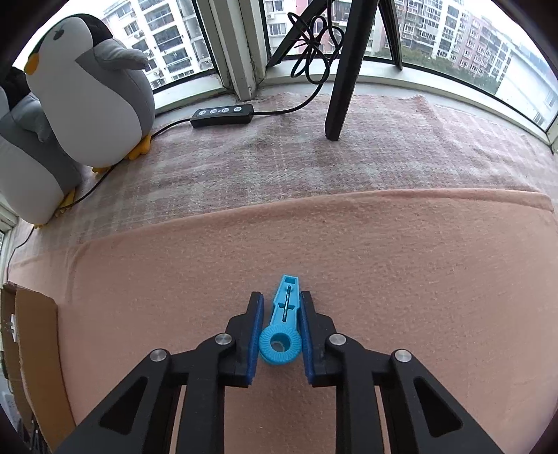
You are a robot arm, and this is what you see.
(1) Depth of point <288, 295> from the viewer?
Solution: approx. 115 millimeters
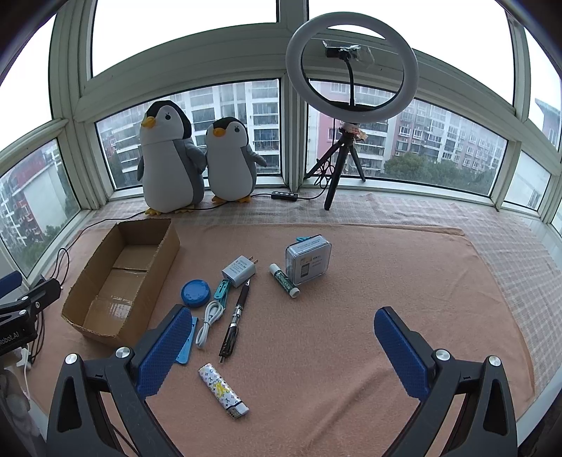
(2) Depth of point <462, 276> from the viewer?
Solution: approx. 345 millimeters
